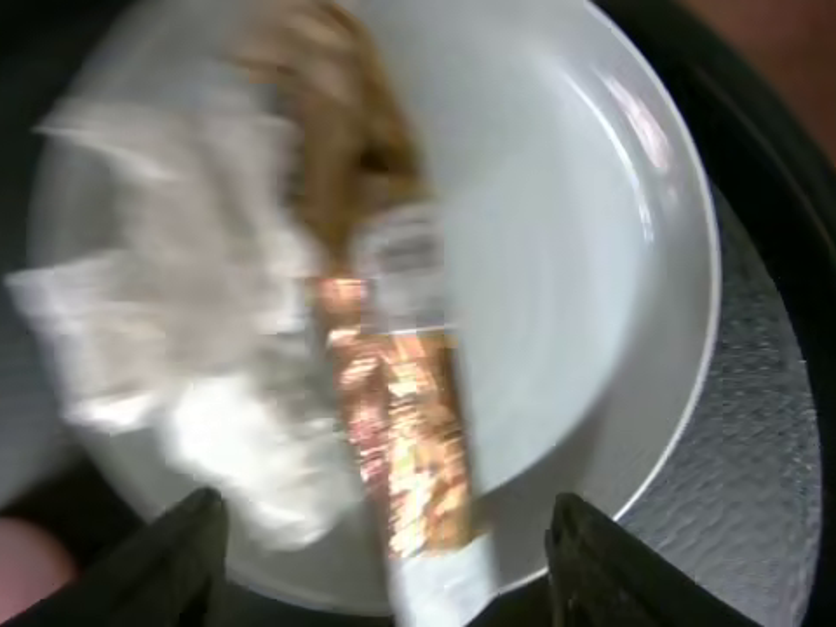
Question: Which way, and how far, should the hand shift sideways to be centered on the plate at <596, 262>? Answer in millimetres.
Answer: 63 to the right

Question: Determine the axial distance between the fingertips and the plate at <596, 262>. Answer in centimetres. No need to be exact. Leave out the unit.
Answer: 9

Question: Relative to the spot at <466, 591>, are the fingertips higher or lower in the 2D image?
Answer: higher

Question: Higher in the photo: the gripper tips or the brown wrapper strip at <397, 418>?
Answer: the brown wrapper strip at <397, 418>

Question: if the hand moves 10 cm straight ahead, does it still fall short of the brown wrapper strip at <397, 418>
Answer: no

